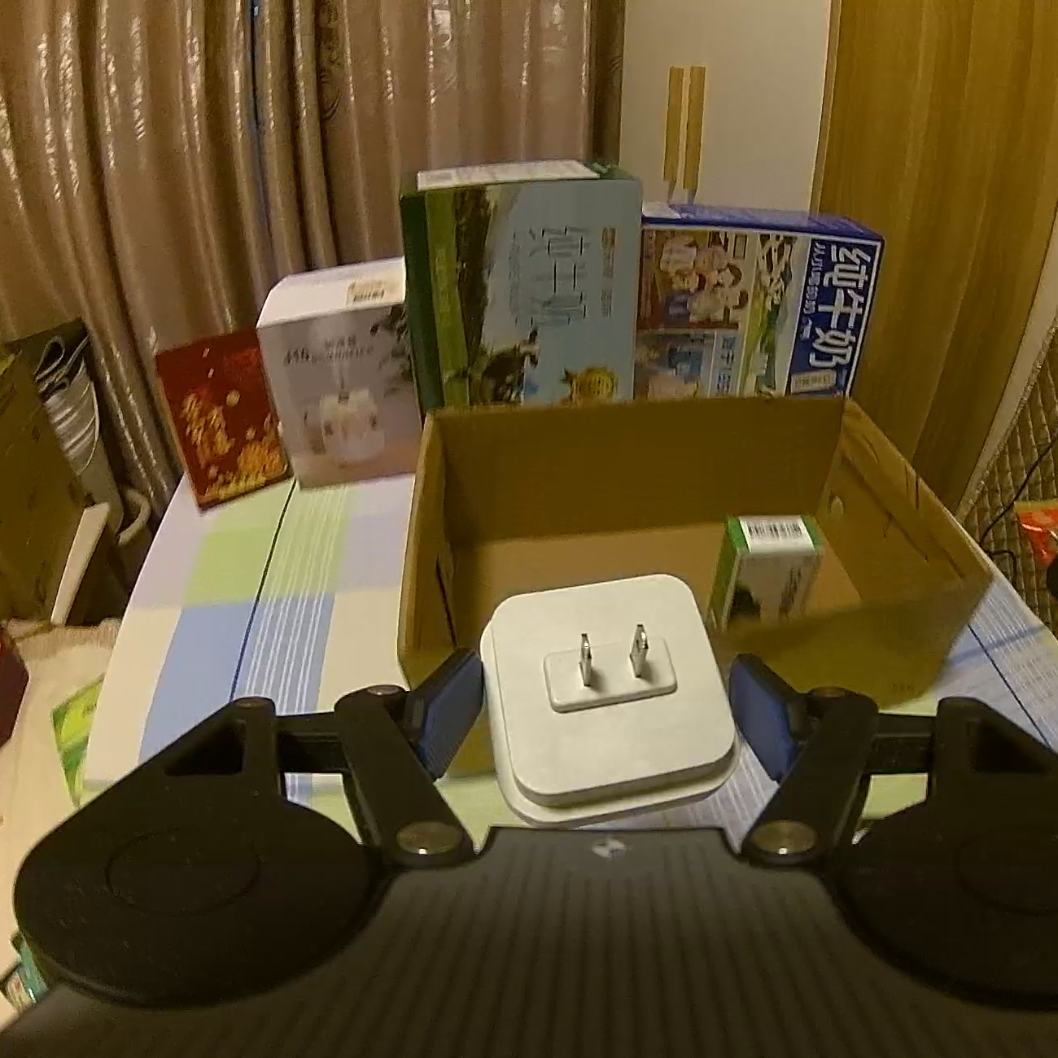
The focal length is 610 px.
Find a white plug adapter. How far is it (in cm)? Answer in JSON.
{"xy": [603, 684], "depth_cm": 13.4}
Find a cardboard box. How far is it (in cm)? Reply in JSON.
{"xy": [526, 497], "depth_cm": 47.2}
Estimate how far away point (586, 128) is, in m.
1.172
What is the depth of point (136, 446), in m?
1.246
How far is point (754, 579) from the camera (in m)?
0.352
